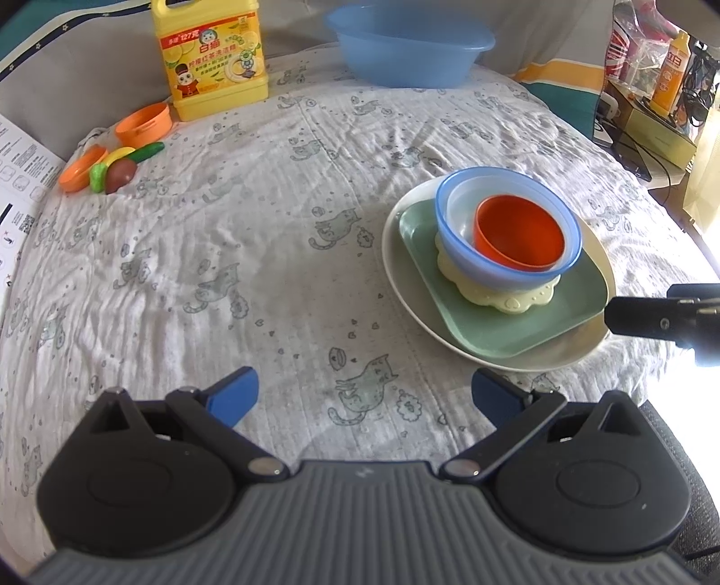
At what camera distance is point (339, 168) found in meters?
0.315

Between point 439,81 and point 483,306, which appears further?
point 439,81

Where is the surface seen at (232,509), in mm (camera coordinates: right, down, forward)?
(-23, 39, 47)

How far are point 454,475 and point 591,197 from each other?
358 millimetres

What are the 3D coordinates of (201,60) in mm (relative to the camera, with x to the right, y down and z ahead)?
(-220, -310, 337)

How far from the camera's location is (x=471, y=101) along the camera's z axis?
41.9 centimetres

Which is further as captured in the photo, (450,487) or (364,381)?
(364,381)

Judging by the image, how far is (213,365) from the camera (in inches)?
7.70

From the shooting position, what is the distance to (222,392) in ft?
0.339

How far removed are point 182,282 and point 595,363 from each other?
0.304 m

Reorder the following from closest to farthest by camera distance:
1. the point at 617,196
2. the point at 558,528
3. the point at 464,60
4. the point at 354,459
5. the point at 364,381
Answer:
1. the point at 558,528
2. the point at 354,459
3. the point at 364,381
4. the point at 617,196
5. the point at 464,60

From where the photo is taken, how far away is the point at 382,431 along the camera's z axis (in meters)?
0.172

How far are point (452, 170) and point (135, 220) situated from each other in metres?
0.326

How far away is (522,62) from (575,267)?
578mm

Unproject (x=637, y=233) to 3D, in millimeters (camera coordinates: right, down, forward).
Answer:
(297, -60, 268)

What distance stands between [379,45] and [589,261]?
1.194 ft

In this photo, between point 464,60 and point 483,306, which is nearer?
point 483,306

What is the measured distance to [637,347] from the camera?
0.181m

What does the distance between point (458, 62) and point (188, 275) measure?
44.1cm

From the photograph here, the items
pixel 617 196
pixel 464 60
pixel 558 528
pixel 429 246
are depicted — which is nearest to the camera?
pixel 558 528

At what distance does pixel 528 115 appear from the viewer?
1.343 ft

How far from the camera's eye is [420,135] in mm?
353

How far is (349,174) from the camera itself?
12.15 inches
